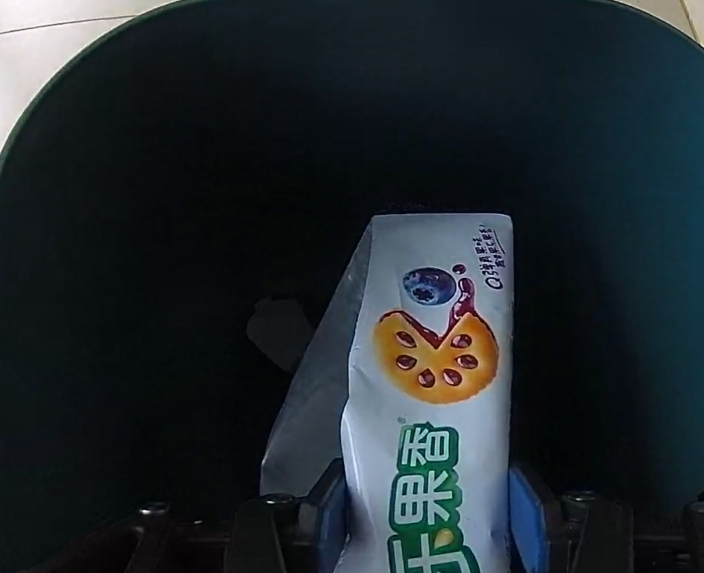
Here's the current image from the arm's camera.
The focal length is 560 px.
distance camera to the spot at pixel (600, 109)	0.184m
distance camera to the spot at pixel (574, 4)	0.147m
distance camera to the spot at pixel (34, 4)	0.533m
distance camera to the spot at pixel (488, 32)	0.161m
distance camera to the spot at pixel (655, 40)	0.149m
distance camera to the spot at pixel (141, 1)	0.535m
